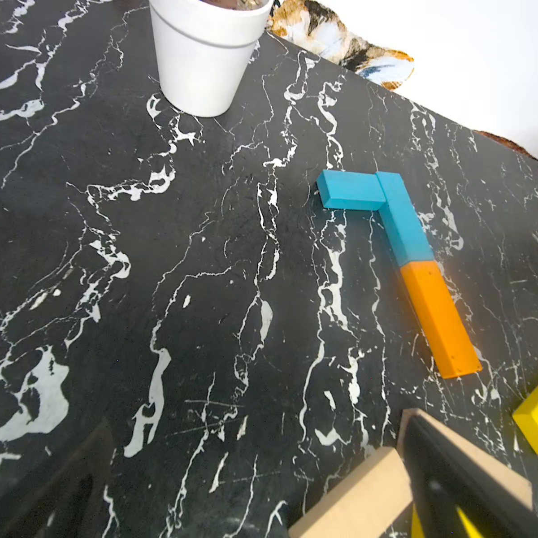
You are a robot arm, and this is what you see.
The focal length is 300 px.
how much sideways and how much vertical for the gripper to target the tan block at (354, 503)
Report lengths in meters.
0.051 m right, then 0.092 m down

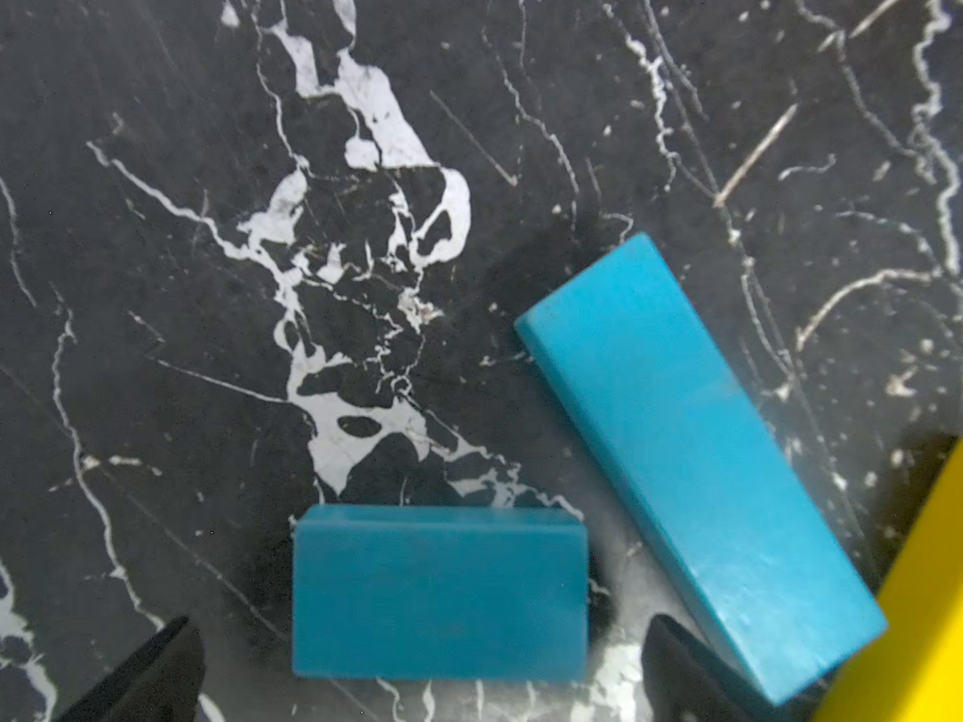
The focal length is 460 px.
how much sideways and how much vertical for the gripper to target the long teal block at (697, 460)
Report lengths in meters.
0.053 m right, then 0.035 m up

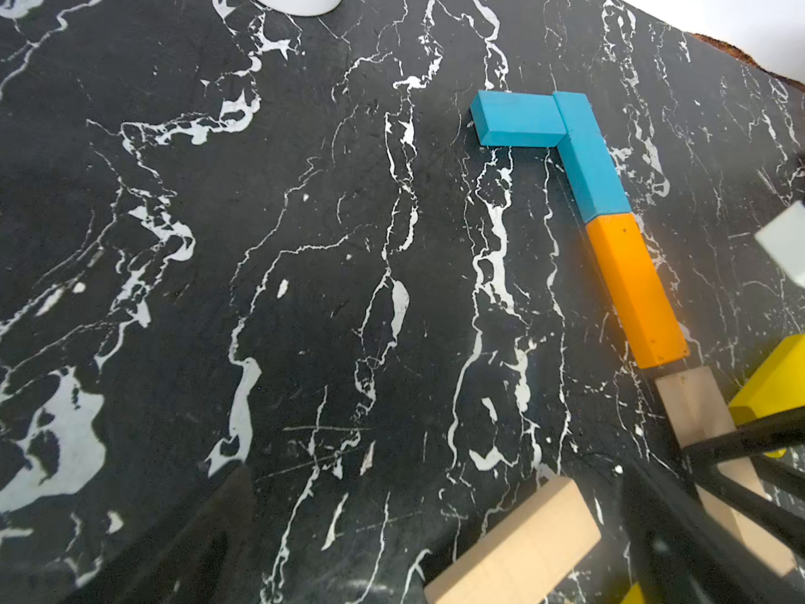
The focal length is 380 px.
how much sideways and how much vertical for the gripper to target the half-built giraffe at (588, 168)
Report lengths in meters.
0.096 m right, then 0.028 m up

